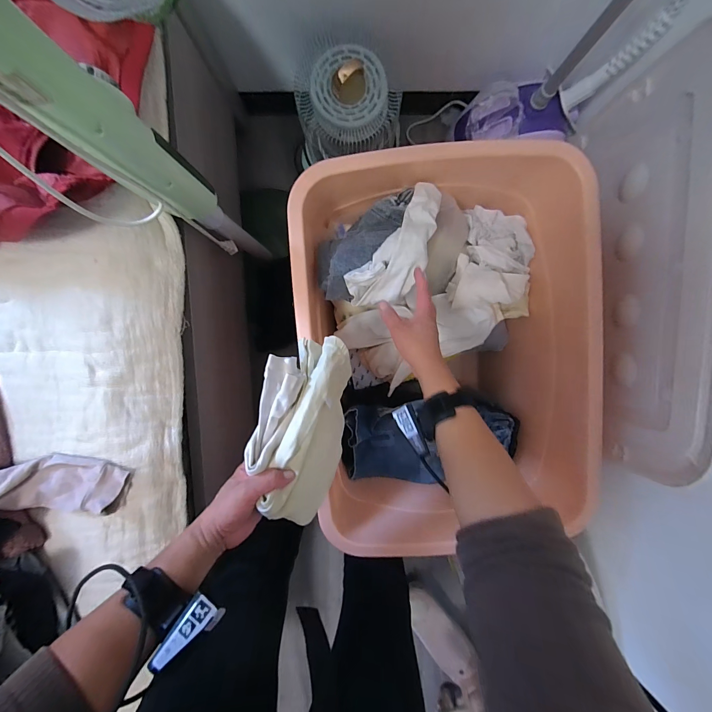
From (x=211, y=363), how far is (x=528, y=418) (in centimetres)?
73.9

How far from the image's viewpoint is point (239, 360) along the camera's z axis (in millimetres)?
824

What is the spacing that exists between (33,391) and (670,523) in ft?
3.316

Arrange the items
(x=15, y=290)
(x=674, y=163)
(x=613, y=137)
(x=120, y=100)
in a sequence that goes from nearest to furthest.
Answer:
(x=120, y=100), (x=15, y=290), (x=674, y=163), (x=613, y=137)

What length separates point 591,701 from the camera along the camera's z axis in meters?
0.200

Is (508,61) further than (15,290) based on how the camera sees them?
Yes

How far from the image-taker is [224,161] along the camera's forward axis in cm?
72.3

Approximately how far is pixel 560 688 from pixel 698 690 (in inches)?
18.01

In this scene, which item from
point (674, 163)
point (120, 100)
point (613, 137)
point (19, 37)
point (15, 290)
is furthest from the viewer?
point (613, 137)

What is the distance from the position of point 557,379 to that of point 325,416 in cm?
51.6

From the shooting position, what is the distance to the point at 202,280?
628 millimetres

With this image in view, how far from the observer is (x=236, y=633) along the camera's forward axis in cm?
53.0

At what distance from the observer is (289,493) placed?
42.0 centimetres

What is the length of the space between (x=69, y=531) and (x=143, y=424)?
0.206 m

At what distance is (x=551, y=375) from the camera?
692 millimetres

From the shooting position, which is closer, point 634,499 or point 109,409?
point 109,409

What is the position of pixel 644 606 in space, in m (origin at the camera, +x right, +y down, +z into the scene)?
(0.459, 0.398, 0.510)

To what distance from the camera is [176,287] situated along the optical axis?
50.9cm

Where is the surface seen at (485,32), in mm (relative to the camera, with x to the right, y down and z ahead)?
(299, -746, 741)

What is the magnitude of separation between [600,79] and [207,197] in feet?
2.747

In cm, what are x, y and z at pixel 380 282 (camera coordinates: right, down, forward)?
(4.4, -13.1, 56.7)

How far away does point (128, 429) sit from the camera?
19.72 inches
